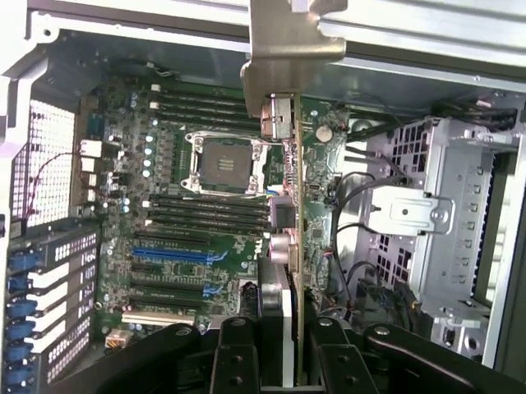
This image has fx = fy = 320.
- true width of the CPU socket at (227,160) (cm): 8.6
